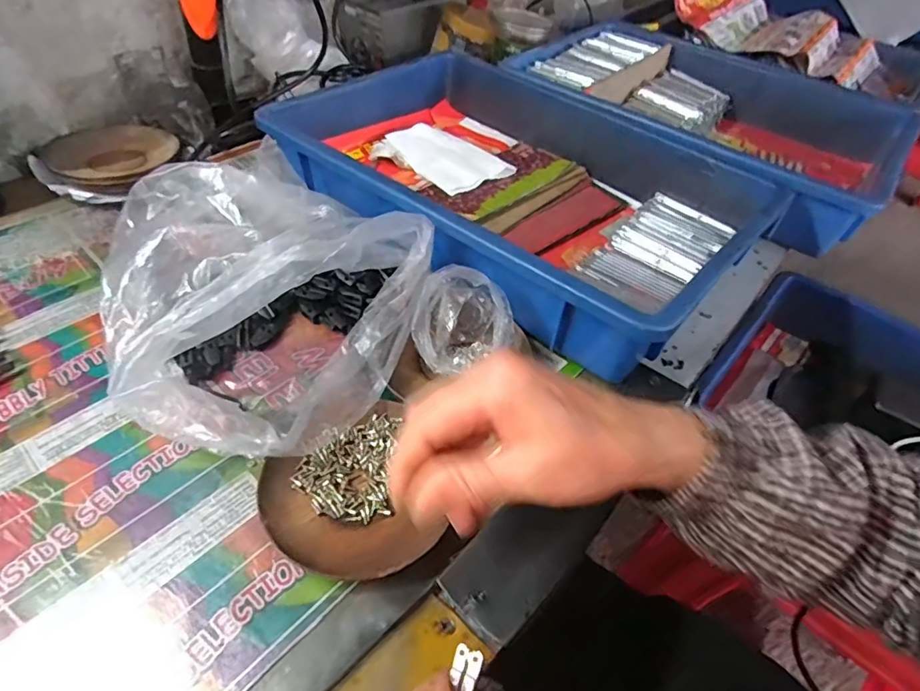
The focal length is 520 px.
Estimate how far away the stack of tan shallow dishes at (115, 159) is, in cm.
53.1
